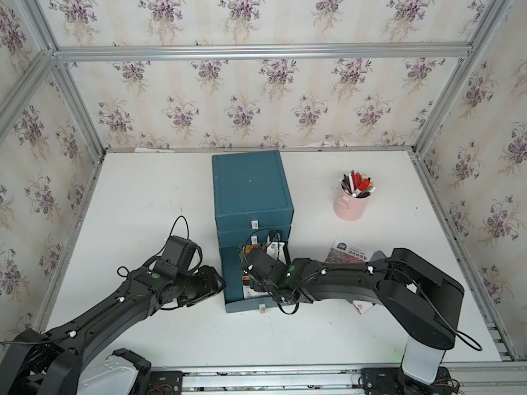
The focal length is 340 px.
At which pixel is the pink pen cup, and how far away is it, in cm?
(349, 208), 97.3 cm
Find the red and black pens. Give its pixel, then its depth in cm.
(353, 183), 100.1 cm
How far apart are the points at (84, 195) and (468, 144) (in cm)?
124.8
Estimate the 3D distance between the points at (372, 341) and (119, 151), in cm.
101.9
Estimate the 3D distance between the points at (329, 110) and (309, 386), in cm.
82.5
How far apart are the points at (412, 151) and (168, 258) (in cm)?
100.4
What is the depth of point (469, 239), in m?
1.023
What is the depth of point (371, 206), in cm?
106.8
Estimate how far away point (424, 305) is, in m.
0.471
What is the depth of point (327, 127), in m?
1.208
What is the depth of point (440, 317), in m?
0.466
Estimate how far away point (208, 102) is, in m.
1.118
